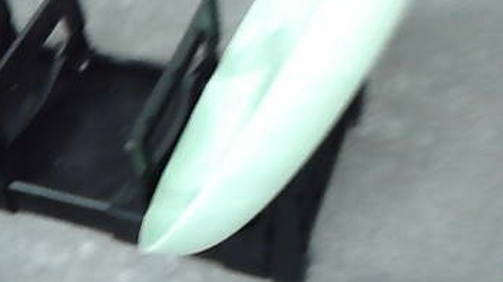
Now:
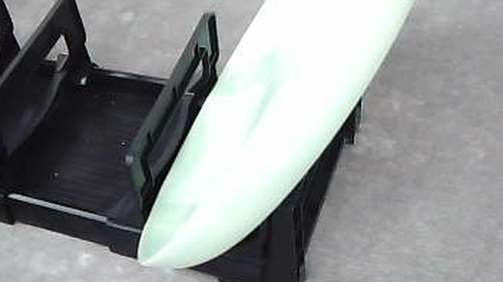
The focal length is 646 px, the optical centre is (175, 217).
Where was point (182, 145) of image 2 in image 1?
[184, 129]
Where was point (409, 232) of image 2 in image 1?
[416, 215]
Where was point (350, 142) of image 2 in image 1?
[355, 124]
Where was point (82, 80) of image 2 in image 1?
[82, 66]
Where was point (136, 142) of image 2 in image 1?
[137, 127]
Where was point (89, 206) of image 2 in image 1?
[90, 194]
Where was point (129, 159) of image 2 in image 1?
[130, 145]
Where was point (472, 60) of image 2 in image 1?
[480, 37]
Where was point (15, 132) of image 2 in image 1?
[14, 120]
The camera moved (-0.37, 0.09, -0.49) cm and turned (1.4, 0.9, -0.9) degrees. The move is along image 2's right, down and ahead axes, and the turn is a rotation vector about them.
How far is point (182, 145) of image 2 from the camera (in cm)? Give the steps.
Same point in image 1: (184, 129)
Lens distortion: small
With the camera's turn undone = (184, 129) rotated by (-1.4, -0.9, 0.9) degrees = (175, 145)
Disparity in x = 175 - 182 = -7 px, too small to triangulate
Depth by eye ≈ 34.2 cm
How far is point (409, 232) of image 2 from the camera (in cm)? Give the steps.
Same point in image 1: (416, 215)
Lens distortion: small
With the camera's turn undone = (416, 215) rotated by (-1.4, -0.9, 0.9) degrees = (404, 234)
Disparity in x = 404 - 409 = -5 px, too small to triangulate
Depth by eye ≈ 31.9 cm
